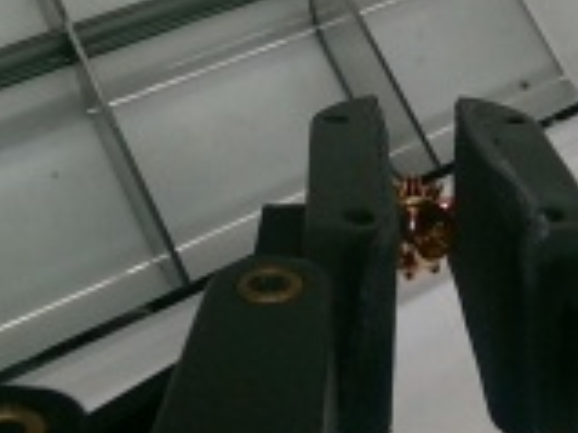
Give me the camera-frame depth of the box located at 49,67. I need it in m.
0.18m

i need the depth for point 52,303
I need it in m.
0.17m

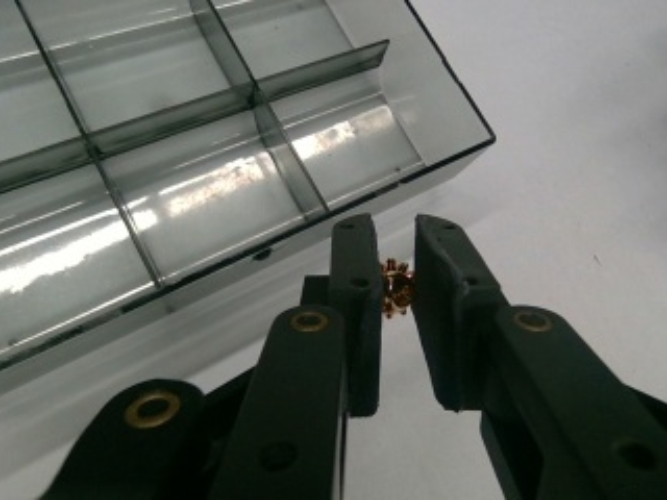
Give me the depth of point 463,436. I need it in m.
0.17m

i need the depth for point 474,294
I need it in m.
0.08m

